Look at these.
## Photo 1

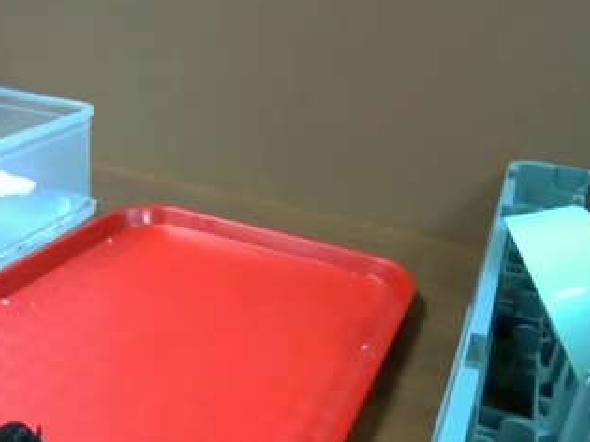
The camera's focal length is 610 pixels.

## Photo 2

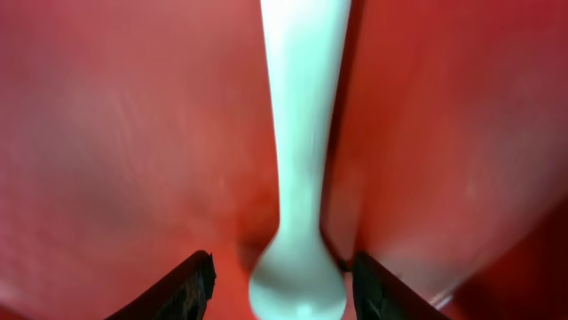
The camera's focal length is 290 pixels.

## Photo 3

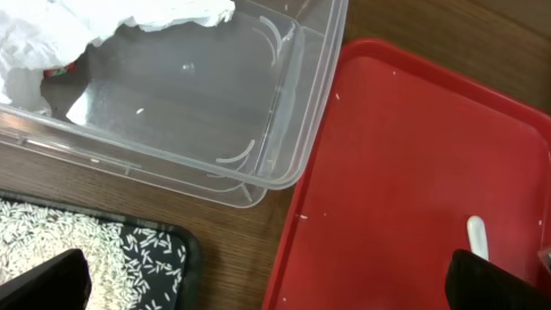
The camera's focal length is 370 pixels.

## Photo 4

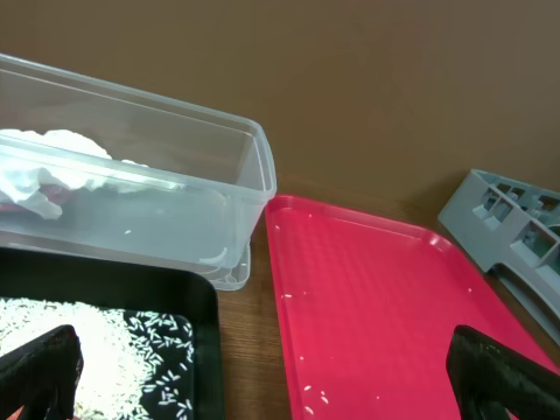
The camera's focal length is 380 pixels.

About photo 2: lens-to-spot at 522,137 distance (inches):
2.7
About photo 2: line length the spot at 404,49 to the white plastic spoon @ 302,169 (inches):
1.5
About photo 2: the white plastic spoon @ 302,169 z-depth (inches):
3.2
